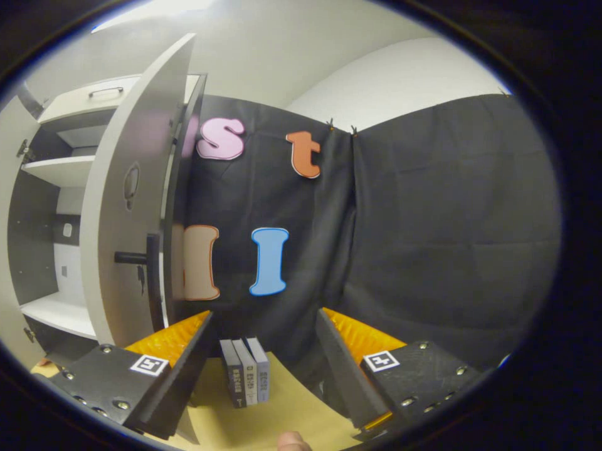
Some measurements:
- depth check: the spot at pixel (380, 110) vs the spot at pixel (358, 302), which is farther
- the spot at pixel (380, 110)
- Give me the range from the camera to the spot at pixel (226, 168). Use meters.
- 0.718 m
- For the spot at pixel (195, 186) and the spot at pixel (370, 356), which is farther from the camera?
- the spot at pixel (195, 186)
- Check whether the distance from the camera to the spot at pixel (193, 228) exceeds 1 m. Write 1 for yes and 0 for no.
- 0
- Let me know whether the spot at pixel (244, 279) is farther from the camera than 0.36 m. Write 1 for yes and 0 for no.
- 1
